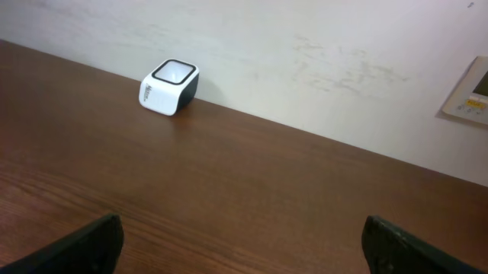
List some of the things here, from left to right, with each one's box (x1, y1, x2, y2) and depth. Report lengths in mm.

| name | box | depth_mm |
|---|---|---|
| white and black box | [139, 59, 199, 116] | 511 |
| white wall control panel | [442, 56, 488, 124] | 508 |

